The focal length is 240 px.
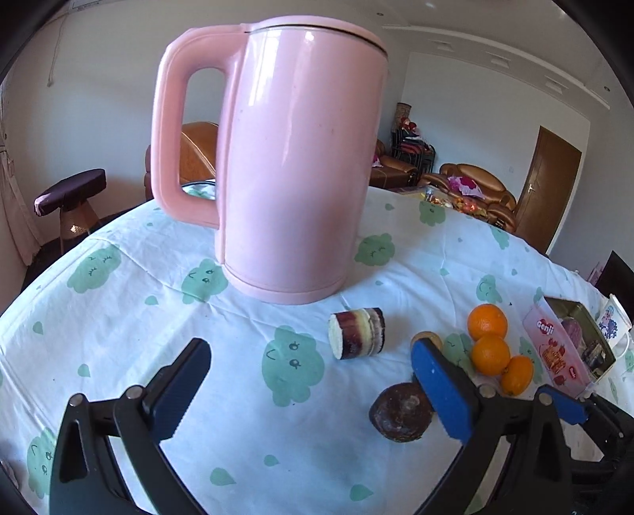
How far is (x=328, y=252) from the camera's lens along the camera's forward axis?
0.666 ft

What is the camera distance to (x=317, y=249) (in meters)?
0.195

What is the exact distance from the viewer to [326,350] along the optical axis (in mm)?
177

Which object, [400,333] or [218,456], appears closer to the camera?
[218,456]

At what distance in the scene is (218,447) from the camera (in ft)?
0.345

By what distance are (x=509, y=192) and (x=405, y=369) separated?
4151mm

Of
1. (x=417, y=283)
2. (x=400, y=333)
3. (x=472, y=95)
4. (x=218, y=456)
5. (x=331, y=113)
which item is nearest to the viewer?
(x=218, y=456)

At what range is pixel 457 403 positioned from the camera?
6.1cm

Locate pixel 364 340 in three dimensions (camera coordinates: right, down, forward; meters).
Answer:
(0.037, 0.047, 0.157)

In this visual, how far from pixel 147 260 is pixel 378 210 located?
0.288 metres

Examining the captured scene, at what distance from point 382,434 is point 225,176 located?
210 millimetres

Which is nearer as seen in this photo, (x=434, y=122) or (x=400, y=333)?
(x=400, y=333)

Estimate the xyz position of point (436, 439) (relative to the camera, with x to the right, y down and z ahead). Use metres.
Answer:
(0.087, 0.117, 0.120)

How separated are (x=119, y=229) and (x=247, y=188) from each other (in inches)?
7.24

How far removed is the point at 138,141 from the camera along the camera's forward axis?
1457mm

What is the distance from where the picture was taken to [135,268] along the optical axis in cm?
19.2

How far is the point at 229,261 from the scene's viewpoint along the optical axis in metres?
0.209

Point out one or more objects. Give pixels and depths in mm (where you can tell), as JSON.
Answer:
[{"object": "printed mug", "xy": [612, 329]}, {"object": "stool", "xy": [71, 190]}, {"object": "tall pink kettle", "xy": [297, 159], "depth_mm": 152}]
